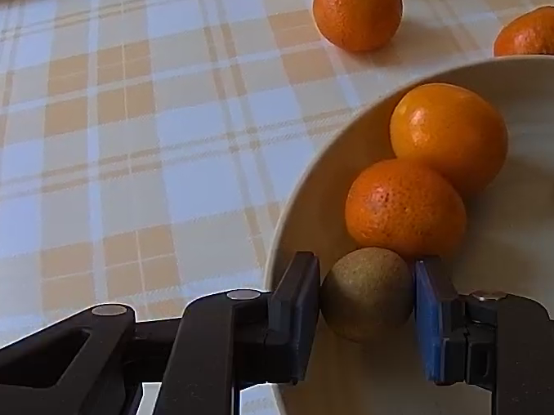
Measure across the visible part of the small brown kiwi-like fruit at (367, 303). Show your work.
True size ≈ 2.3 cm
Opposite edges: (367, 247), (367, 341)
Size in the image = 341 − 247 = 94 px
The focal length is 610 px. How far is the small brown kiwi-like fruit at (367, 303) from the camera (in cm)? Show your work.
Depth = focal length × true size ÷ size in the image = 610 × 2.3 ÷ 94 = 14.9 cm
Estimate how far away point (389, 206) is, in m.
0.167
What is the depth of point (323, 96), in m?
0.247
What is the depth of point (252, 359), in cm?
10.0
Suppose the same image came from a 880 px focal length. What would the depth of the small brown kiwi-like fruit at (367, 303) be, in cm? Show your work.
Depth = focal length × true size ÷ size in the image = 880 × 2.3 ÷ 94 = 21.5 cm
